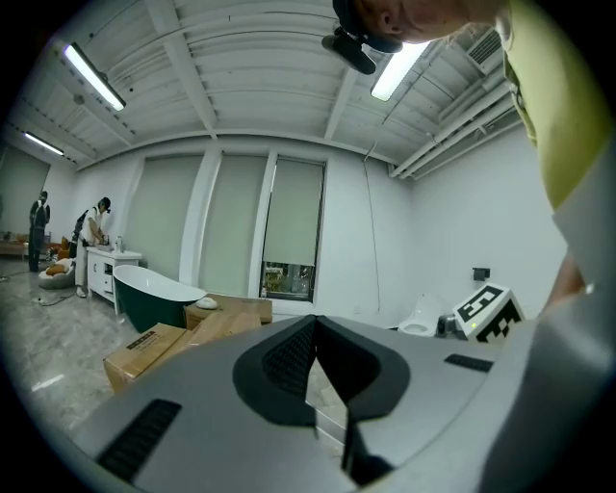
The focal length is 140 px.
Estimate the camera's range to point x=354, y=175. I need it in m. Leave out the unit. 2.03
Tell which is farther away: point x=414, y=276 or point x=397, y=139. point x=414, y=276
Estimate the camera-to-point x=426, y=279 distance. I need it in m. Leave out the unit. 1.84
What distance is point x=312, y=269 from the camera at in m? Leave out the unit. 2.05
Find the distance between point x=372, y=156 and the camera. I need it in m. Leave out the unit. 1.94
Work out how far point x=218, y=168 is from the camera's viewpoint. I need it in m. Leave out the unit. 1.84
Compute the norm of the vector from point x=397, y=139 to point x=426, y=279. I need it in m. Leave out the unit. 2.17
